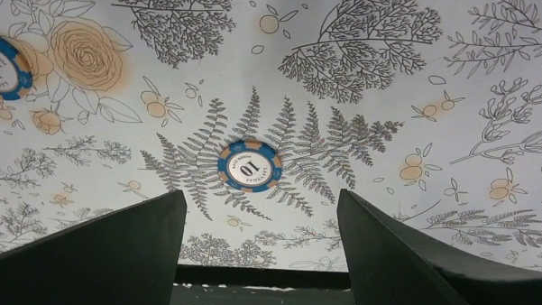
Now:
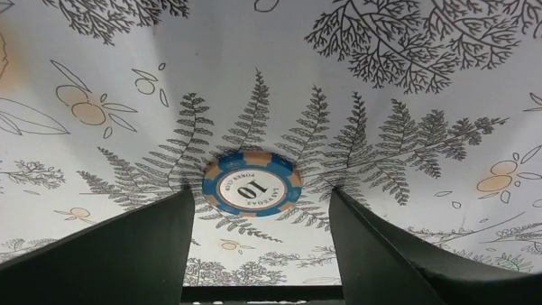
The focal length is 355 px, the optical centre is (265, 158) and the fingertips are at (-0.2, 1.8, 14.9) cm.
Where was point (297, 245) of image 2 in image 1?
[282, 224]
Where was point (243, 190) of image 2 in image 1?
[243, 168]
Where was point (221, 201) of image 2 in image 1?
[229, 177]
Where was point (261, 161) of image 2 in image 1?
[255, 146]
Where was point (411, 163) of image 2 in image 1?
[351, 153]
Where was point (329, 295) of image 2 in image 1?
[311, 282]
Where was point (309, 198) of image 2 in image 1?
[288, 179]
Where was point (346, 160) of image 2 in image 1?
[309, 149]
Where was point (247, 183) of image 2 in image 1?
[246, 163]
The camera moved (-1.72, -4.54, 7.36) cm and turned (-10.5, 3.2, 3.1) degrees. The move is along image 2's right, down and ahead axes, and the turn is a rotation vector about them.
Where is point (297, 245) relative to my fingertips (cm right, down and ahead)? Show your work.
In image 1: (282, 224)
Lens distortion: small
With the camera's turn undone = (282, 224) rotated by (10.5, -3.2, -3.1) degrees = (264, 158)
Parallax in y = 158 - 245 = -87 px
Pixels from centre = 158 - 158 = 0 px
Depth = (focal length * move down - pixels from centre * move ahead) / parallax = (355 * (-4.54) - 0 * 7.36) / (-87) = (-1611.7 - 0) / (-87) = -1611.7 / (-87) = 18.5 cm
Right of the camera = (x - centre x) * depth / focal length = (297 - 265) * 18.5 / 355 = 1.7 cm
Down from the camera = (y - centre y) * depth / focal length = (245 - 158) * 18.5 / 355 = 4.5 cm
Offset = (right, down, depth) - fingertips = (1.7, 4.5, 18.5) - (-0.2, 1.8, 14.9) = (1.9, 2.7, 3.6) cm
Would closing now pinch that exact spot? no
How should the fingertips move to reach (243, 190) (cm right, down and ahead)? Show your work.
In image 1: (243, 168)
Lens distortion: small
With the camera's turn undone = (243, 168) rotated by (10.5, -3.2, -3.1) degrees = (221, 104)
Parallax in y = 104 - 190 = -86 px
Pixels from centre = 104 - 158 = -54 px
Depth = (focal length * move down - pixels from centre * move ahead) / parallax = (355 * (-4.54) - (-54) * 7.36) / (-86) = (-1611.7 - (-397.44)) / (-86) = -1214.26 / (-86) = 14.1 cm
Right of the camera = (x - centre x) * depth / focal length = (243 - 265) * 14.1 / 355 = -0.9 cm
Down from the camera = (y - centre y) * depth / focal length = (190 - 158) * 14.1 / 355 = 1.3 cm
Offset = (right, down, depth) - fingertips = (-0.9, 1.3, 14.1) - (-0.2, 1.8, 14.9) = (-0.7, -0.5, -0.8) cm
Would closing now pinch that exact spot? yes
